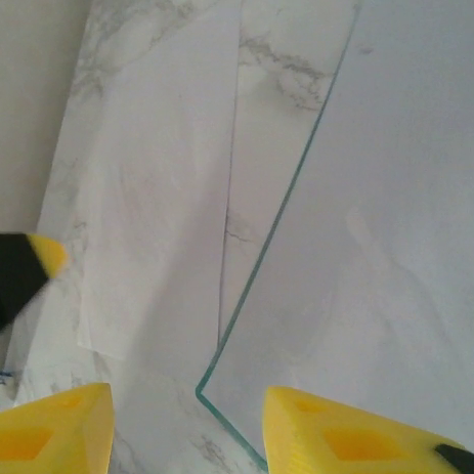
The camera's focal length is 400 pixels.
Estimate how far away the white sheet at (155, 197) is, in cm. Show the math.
Real size ≈ 29.3 cm
Opposite edges: (143, 364), (168, 39)
Apparent size = √((168 - 143)² + (364 - 39)²) = 326 px
Distance from the camera = focal length · real size / apparent size = 400 · 29.3 / 326 = 36.0 cm
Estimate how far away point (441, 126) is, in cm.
18.5
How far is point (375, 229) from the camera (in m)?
0.20
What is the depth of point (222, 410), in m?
0.26
